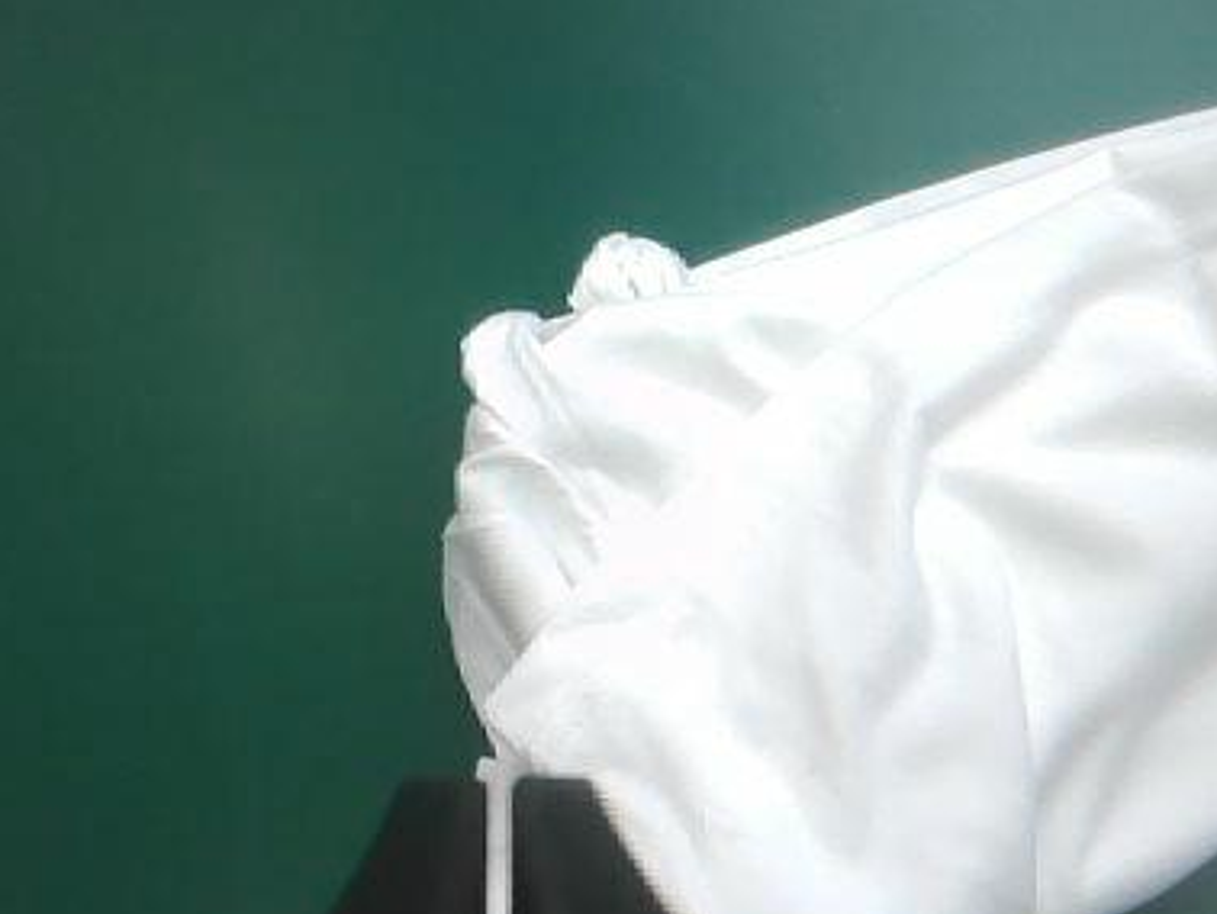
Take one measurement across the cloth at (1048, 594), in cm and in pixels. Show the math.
True span ≈ 17.5 cm
Edges: (953, 182), (1121, 909)
Span in the image = √((1121 - 953)² + (909 - 182)²) = 746 px
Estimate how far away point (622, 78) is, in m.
0.434
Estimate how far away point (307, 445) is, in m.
0.444
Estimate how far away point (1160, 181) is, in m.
0.357
